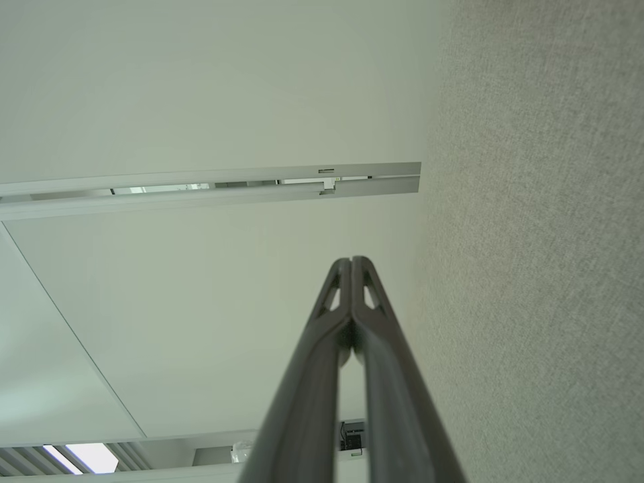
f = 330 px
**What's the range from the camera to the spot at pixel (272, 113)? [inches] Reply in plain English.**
The camera is 26.8 in from the spot at pixel (272, 113).

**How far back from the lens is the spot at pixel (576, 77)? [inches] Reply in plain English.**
The depth is 6.2 in.

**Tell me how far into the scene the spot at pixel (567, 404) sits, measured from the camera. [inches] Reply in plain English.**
7.0 in or so.

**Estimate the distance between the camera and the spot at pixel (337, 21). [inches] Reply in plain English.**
23.4 in or so.

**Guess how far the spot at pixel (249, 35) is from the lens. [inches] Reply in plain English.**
The spot at pixel (249, 35) sits about 23.8 in away.

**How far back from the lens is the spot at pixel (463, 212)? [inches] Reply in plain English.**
Somewhere near 11.7 in.

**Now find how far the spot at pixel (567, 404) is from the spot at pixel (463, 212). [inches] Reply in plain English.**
Around 6.6 in.

